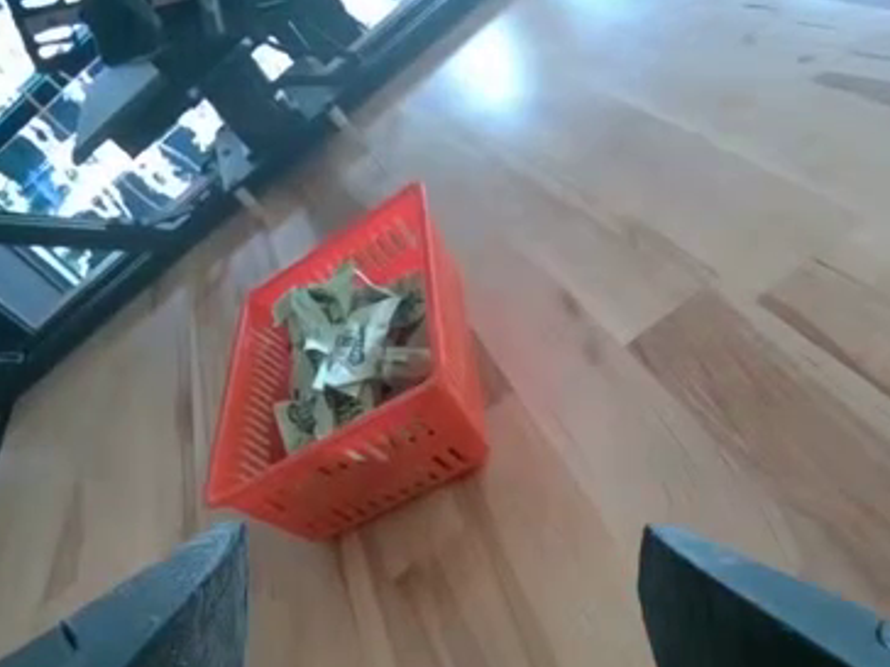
(1) By how much should the gripper move forward to bring its tips level with the orange bin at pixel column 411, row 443? (in centimetres) No need to be exact.
Solution: 18cm
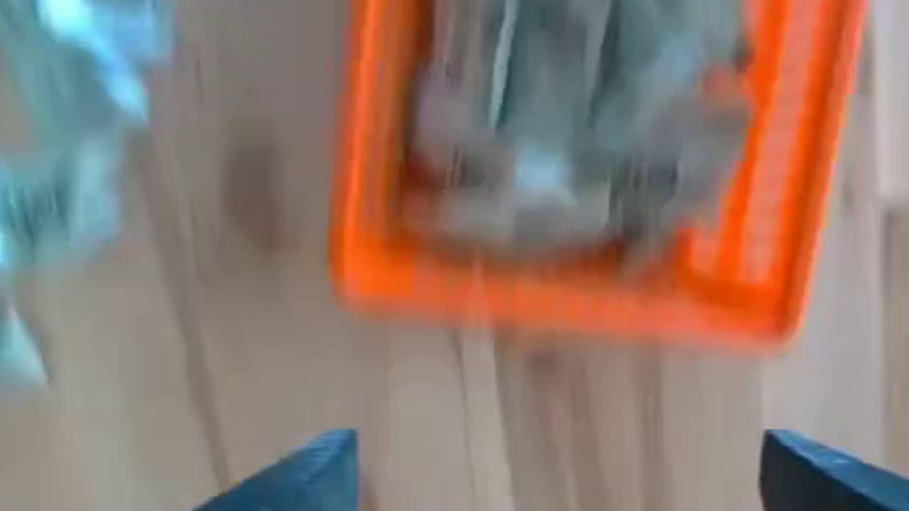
(2) By how much should the gripper move forward to bring its tips level with the orange tray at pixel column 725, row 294? (in centimetres) No need to be exact.
Solution: 8cm
